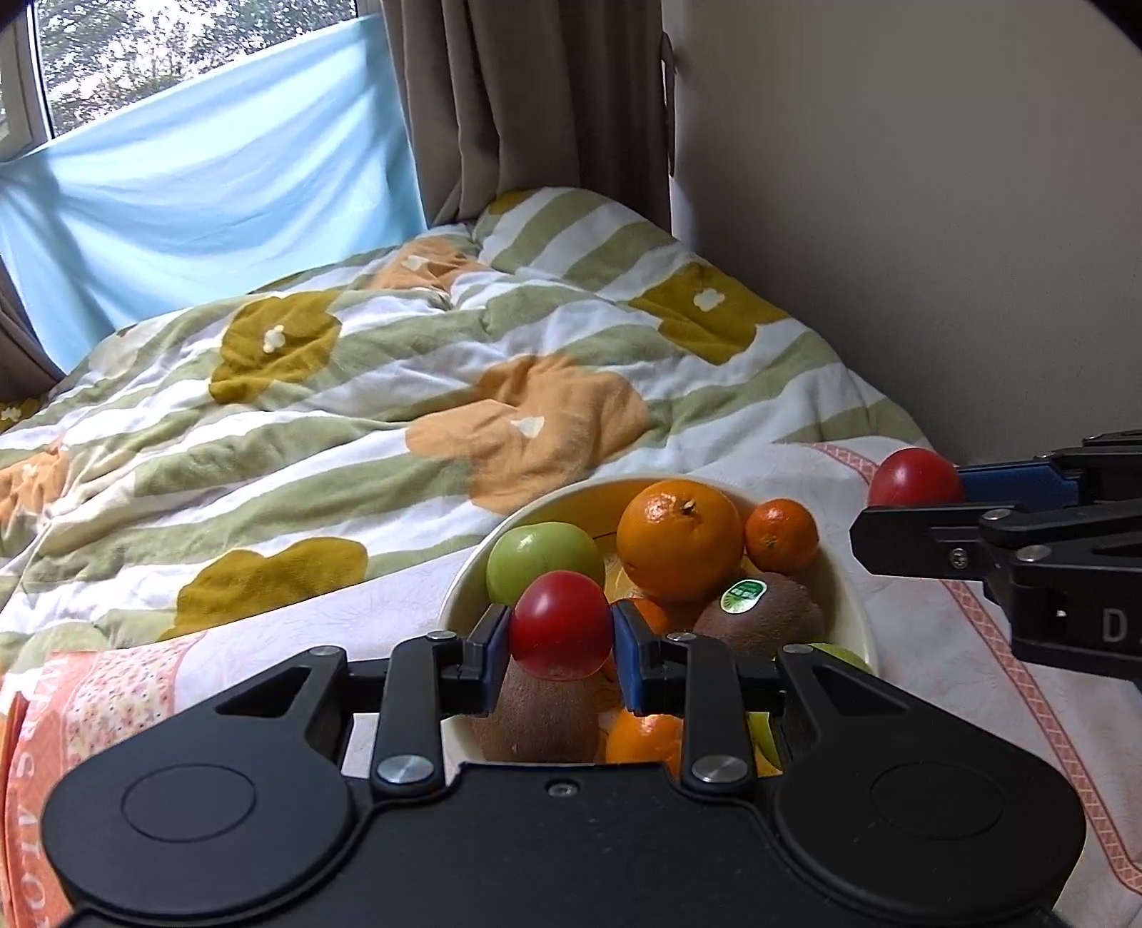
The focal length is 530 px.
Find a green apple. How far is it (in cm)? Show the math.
Position in the image: (543, 553)
Endpoints: (485, 572), (599, 550)
Span in pixels = √((599 - 485)² + (572 - 550)²) = 116 px
Real span ≈ 5.2 cm
Distance from the camera = focal length · real span / span in pixels = 530 · 5.2 / 116 = 23.8 cm
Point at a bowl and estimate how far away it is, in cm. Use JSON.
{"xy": [457, 592], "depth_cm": 23.7}
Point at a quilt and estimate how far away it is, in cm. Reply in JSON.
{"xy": [428, 370], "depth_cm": 68.0}
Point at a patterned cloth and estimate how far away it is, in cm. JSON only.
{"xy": [929, 629], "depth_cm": 24.0}
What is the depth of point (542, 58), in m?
0.811
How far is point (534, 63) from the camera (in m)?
0.809
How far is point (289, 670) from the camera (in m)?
0.088
